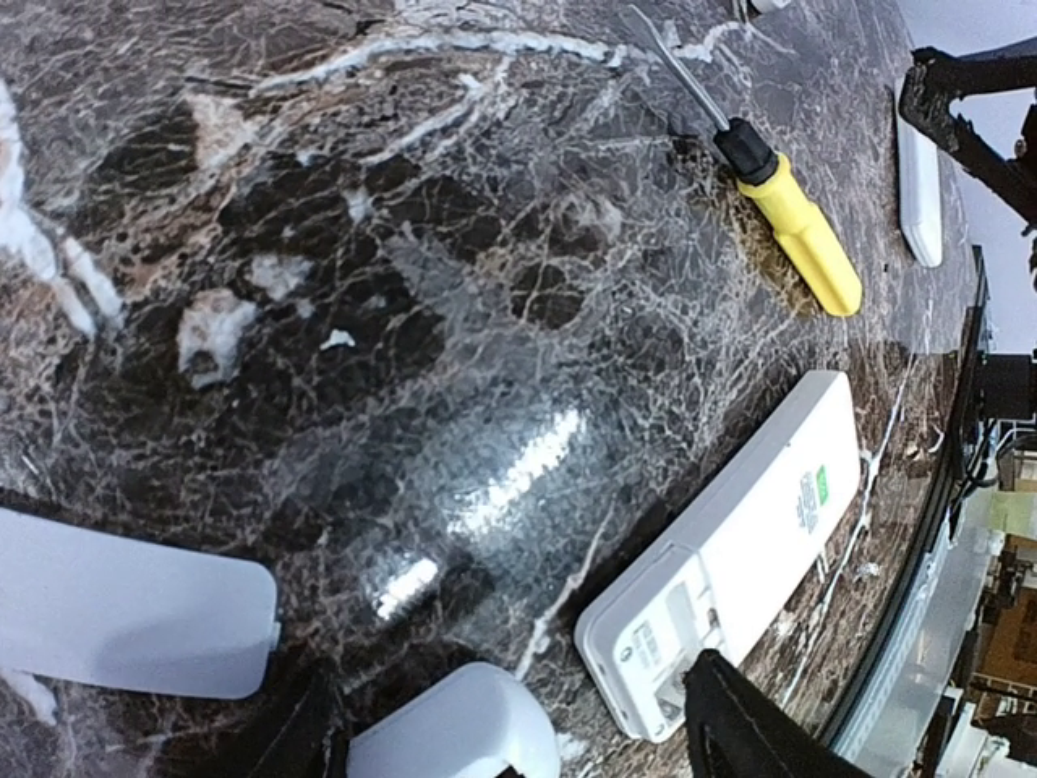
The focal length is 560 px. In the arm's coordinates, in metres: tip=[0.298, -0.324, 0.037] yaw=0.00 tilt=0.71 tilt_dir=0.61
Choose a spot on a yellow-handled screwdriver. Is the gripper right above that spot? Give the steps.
Yellow-handled screwdriver: pixel (804, 234)
Spot straight below the gripper: (456, 640)
Error right in the image ≈ 0.125 m
Error up in the image ≈ 0.102 m
Image right, in the arm's axes = (cos(yaw), sin(yaw)) = (cos(0.00), sin(0.00)) = (1.000, 0.000)
Image up, in the arm's axes = (-sin(yaw), cos(yaw)) = (0.000, 1.000)
Move = error right * image right + error up * image up = 0.125 * (1.000, 0.000) + 0.102 * (0.000, 1.000) = (0.125, 0.102) m
New position = tip + move = (0.298, -0.324) + (0.125, 0.102) = (0.423, -0.222) m
Distance to move = sqrt(0.125^2 + 0.102^2) = 0.161 m
Lined up (within 0.02 m)? 0.161 >= 0.02, so no
